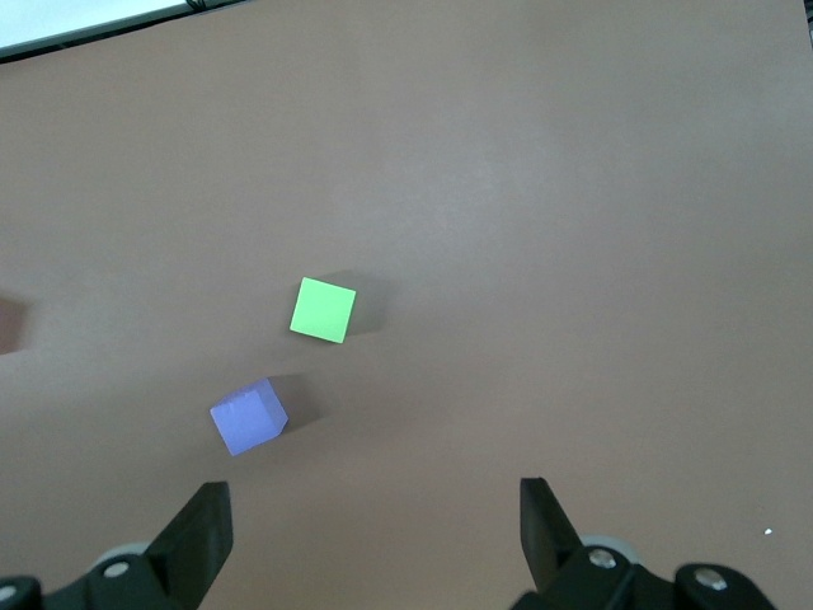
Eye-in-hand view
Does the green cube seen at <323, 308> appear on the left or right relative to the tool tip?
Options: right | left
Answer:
left
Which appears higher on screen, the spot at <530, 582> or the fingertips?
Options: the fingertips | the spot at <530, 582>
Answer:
the fingertips
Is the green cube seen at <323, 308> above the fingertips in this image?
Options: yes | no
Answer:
yes
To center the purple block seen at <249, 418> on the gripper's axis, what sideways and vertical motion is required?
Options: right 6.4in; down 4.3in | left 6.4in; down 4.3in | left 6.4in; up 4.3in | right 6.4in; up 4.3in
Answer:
left 6.4in; down 4.3in
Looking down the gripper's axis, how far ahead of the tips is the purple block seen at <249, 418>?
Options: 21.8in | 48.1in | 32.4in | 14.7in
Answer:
14.7in
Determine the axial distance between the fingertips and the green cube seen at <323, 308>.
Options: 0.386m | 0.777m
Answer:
0.386m
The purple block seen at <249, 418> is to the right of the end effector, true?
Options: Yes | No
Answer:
No
